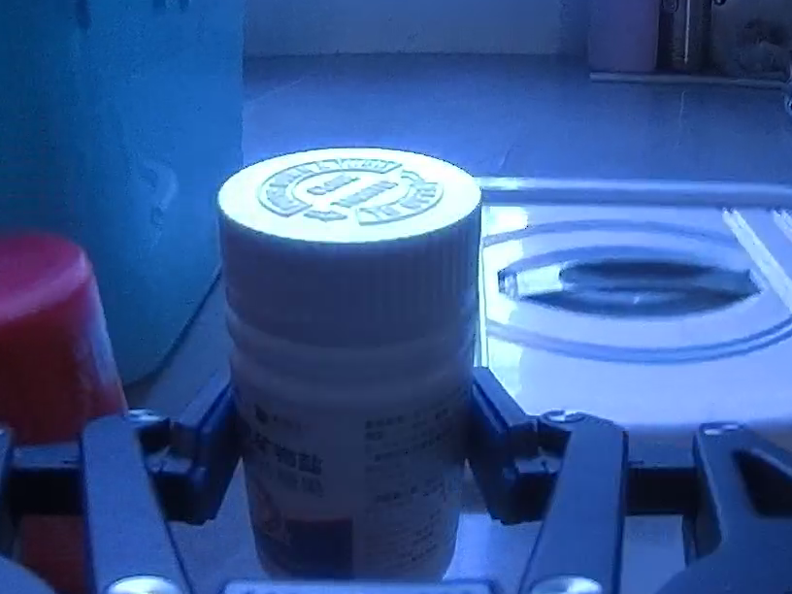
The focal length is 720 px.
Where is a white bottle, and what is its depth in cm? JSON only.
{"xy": [351, 338], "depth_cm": 9.4}
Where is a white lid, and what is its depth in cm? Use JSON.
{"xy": [753, 327], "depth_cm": 27.1}
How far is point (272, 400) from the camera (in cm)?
10.1
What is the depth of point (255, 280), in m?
0.096
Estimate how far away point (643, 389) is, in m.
0.243
